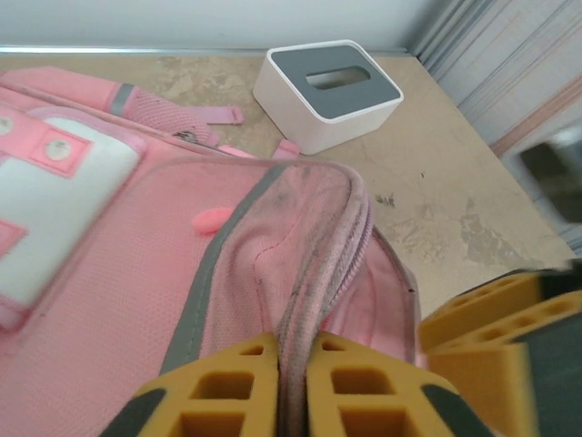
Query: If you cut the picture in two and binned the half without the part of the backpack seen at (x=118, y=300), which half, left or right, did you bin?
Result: Right.
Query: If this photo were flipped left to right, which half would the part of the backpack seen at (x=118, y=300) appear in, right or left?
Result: Right.
